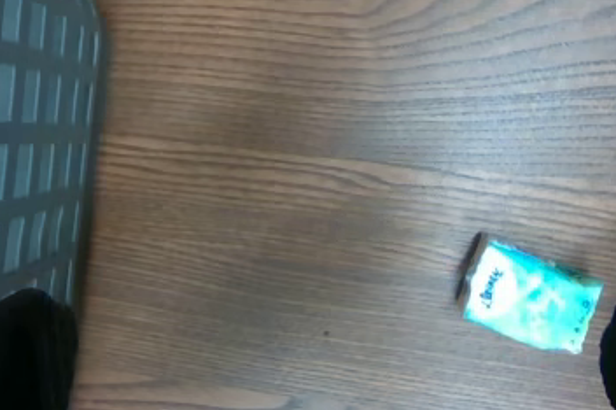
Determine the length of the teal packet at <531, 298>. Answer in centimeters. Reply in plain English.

7.7 cm, roughly.

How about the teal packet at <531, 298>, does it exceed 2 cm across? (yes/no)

yes

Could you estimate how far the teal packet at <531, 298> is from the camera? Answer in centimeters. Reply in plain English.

Looks like 34.3 cm.

